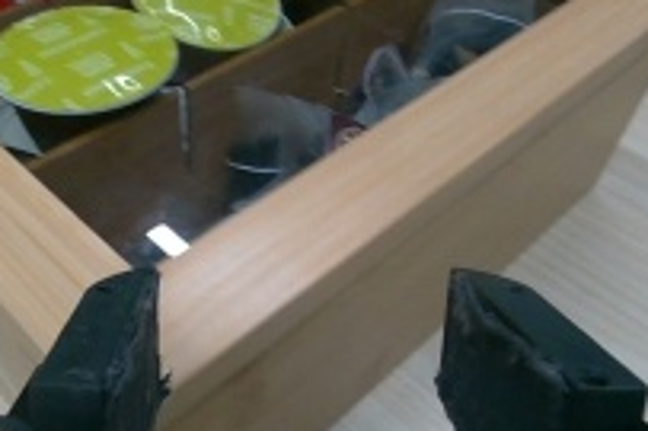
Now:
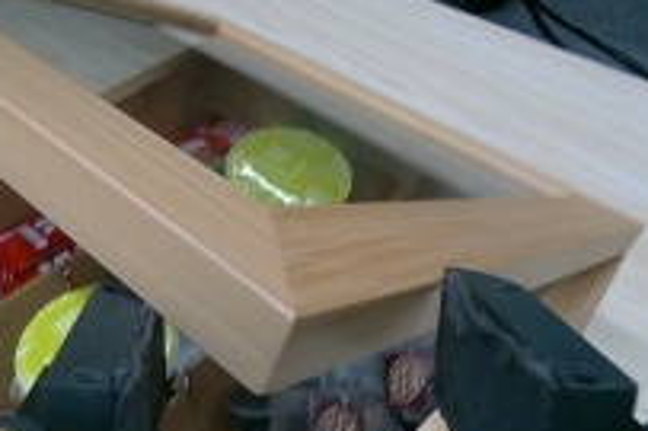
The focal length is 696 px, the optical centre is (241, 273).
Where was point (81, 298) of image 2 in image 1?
[65, 14]
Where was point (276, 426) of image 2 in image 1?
[284, 157]
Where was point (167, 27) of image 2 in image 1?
out of view
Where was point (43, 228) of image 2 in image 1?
out of view
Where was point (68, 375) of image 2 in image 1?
on the gripper
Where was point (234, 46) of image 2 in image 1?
out of view
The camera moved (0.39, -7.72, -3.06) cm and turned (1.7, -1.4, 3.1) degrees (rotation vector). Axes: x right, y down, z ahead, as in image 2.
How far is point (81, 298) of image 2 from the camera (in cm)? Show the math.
In image 1: (65, 14)
Lens distortion: small
Without the rotation = (65, 14) rotated by (-1.7, 1.4, -3.1) degrees = (72, 48)
Shift in y = 48 − 298 = -250 px
Pixels from centre = 48 − 273 = -225 px
Depth = (focal length × move down − pixels from centre × move ahead) ÷ shift = (696 × (-7.72) − (-225) × (-3.06)) ÷ (-250) = (-5373.12 − 688.5) ÷ (-250) = -6061.62 ÷ (-250) = 24.2 cm
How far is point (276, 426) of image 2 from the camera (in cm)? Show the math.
In image 1: (284, 157)
Lens distortion: small
Without the rotation = (284, 157) rotated by (-1.7, 1.4, -3.1) degrees = (295, 175)
Shift in y = 175 − 426 = -251 px
Pixels from centre = 175 − 273 = -98 px
Depth = (focal length × move down − pixels from centre × move ahead) ÷ shift = (696 × (-7.72) − (-98) × (-3.06)) ÷ (-251) = (-5373.12 − 299.88) ÷ (-251) = -5673 ÷ (-251) = 22.6 cm
